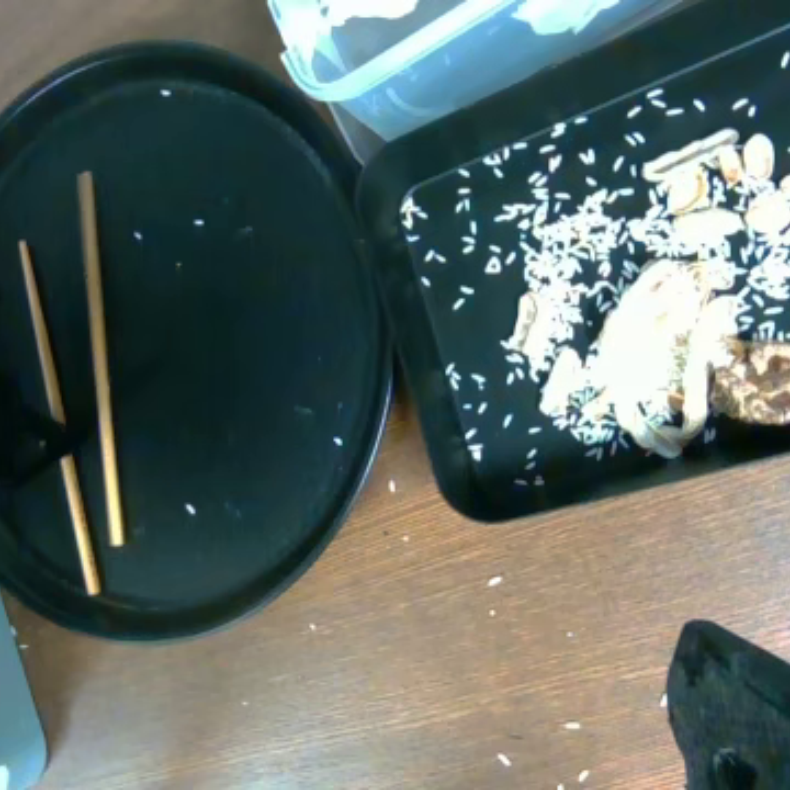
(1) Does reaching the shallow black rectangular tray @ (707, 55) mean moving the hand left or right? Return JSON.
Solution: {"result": "right"}
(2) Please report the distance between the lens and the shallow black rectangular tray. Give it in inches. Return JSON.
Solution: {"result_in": 12.6}
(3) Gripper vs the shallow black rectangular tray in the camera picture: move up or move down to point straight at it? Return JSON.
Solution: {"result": "up"}
